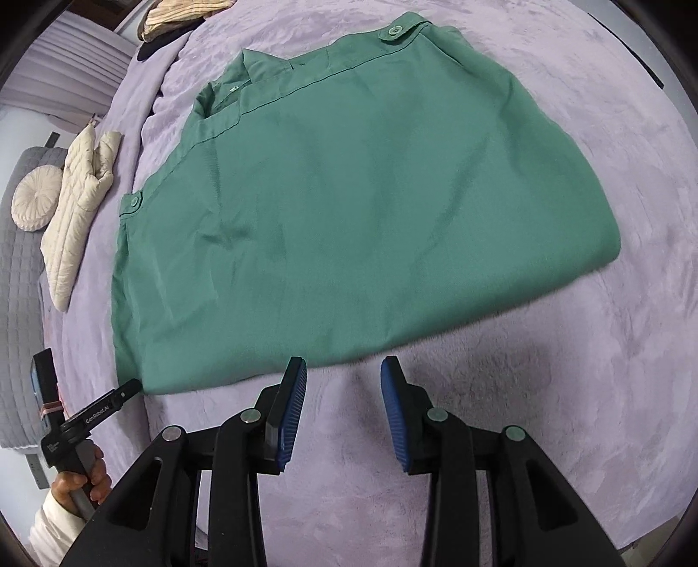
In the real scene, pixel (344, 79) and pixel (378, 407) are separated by 27 centimetres, point to point.
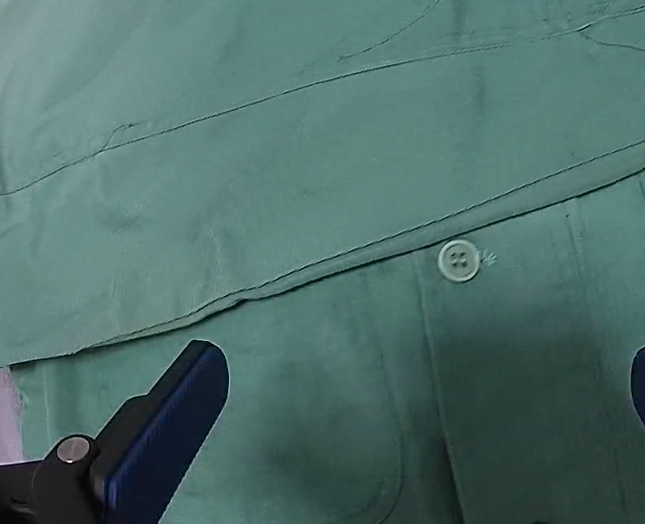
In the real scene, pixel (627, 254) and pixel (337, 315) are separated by 11 centimetres, point to point.
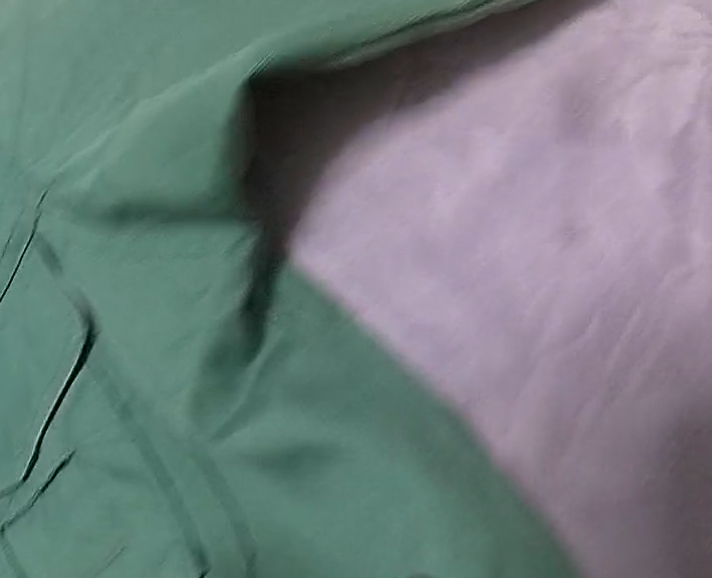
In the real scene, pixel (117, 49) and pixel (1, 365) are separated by 13 centimetres, point to point.
